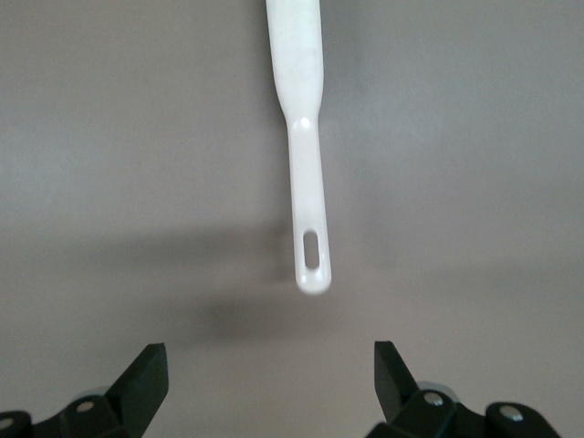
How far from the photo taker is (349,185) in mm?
305

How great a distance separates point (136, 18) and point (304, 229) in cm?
22.8

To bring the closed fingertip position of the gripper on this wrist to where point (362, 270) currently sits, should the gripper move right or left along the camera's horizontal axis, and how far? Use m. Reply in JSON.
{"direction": "right", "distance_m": 0.071}

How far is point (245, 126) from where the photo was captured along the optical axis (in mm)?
302

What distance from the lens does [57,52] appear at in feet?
0.98

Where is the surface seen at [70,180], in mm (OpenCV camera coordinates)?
(-198, -36, 311)

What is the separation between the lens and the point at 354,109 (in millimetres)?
298

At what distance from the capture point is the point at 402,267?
0.31 meters

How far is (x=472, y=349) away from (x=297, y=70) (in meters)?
0.28

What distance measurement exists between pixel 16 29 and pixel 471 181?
16.05 inches

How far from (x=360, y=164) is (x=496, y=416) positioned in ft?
0.76

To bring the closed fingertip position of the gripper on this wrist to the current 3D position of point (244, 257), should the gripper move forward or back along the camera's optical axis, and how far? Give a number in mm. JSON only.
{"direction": "forward", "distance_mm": 151}

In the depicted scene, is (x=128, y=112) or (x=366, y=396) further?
(x=366, y=396)

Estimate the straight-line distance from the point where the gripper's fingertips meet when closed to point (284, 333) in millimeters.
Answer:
163

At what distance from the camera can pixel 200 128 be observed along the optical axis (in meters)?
0.30

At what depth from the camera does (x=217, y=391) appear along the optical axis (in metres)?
0.33

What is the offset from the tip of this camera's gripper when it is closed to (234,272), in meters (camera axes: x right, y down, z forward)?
(-0.042, -0.013, 0.153)

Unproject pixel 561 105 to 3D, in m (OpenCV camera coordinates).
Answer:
(0.225, -0.097, 0.294)

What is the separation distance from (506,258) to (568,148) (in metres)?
0.11

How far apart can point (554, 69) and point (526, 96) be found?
0.03m

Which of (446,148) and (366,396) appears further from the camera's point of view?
(366,396)

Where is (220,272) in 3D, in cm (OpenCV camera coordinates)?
(-6.6, 4.7, 31.7)

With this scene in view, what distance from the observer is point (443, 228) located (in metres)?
0.31

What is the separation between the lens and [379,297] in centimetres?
31.5
